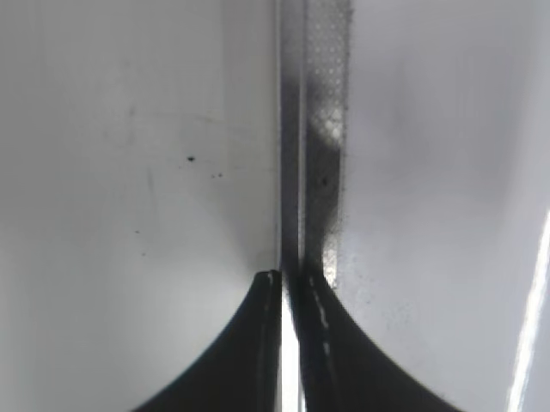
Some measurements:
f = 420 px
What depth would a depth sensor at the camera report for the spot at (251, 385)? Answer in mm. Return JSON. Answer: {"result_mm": 68}
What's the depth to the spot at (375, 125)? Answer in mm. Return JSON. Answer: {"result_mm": 110}
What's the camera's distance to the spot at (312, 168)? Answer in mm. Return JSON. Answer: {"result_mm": 114}
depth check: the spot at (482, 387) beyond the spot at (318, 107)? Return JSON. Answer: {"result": true}
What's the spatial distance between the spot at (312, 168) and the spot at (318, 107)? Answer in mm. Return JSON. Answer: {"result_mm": 16}
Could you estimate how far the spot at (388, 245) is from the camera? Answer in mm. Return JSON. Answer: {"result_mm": 122}
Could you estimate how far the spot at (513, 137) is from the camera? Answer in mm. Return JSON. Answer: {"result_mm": 112}
